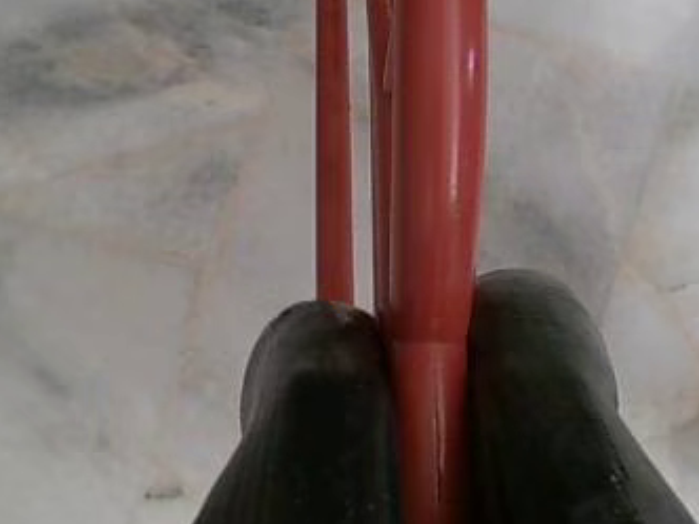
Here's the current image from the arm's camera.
depth to point [7, 154]:
0.65 m
point [510, 160] distance to camera:
0.64 m
camera-to-point [676, 455] distance:
0.63 m
depth of point [521, 238]:
0.64 m
camera proximity point [213, 211] vs point [455, 375]:
point [455, 375]
3D dist point [676, 455] to point [455, 375]:
0.62 m
point [20, 146] camera depth:
0.65 m
